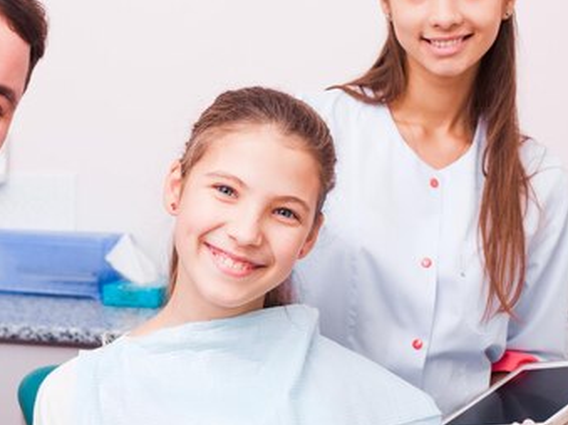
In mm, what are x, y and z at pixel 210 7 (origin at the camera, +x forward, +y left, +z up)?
(2407, 185, 516)

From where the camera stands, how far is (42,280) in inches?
93.9

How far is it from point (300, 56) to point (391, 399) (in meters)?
1.31

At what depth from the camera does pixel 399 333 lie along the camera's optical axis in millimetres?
1392

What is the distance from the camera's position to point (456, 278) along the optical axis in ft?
4.60

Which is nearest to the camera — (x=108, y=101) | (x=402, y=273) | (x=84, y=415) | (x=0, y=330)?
(x=84, y=415)

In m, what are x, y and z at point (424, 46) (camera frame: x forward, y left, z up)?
(1.35, -0.19, 0.23)

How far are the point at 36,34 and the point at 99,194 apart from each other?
1331 millimetres

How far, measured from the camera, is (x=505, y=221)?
140 cm

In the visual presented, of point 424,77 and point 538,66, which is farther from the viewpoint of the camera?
point 538,66

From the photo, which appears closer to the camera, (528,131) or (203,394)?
(203,394)

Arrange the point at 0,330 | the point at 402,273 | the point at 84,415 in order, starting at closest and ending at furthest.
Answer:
1. the point at 84,415
2. the point at 402,273
3. the point at 0,330

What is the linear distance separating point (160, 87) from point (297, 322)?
1305 millimetres

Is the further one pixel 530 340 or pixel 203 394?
pixel 530 340

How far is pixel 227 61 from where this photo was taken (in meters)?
2.41

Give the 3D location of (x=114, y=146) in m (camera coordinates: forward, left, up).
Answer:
(2.48, 0.44, 0.17)

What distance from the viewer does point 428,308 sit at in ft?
4.55

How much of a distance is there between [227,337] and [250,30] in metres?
1.33

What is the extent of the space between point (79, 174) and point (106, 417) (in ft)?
4.80

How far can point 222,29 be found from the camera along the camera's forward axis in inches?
94.7

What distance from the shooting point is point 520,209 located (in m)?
1.41

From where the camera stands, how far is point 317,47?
7.78 feet

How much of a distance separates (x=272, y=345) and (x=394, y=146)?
0.37 m
